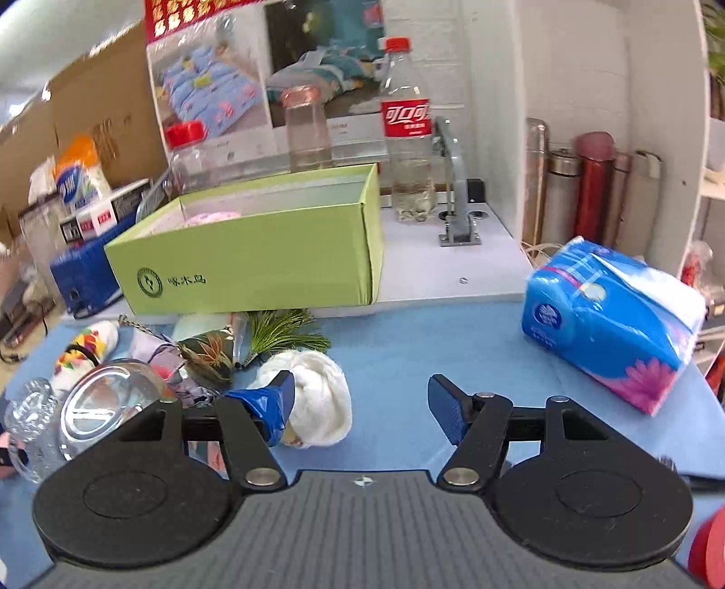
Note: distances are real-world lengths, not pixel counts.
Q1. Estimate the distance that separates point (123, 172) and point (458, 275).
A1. 64.3 cm

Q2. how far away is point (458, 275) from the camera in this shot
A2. 31.1 cm

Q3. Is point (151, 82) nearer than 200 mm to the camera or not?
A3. No

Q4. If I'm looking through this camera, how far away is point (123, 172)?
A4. 51.2 cm

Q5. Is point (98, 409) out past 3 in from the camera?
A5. Yes

